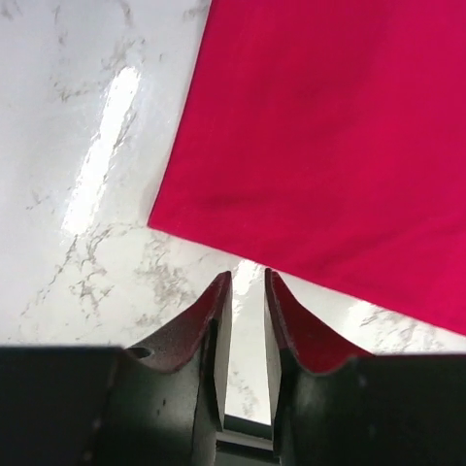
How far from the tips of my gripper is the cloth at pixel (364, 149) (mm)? 110 millimetres.
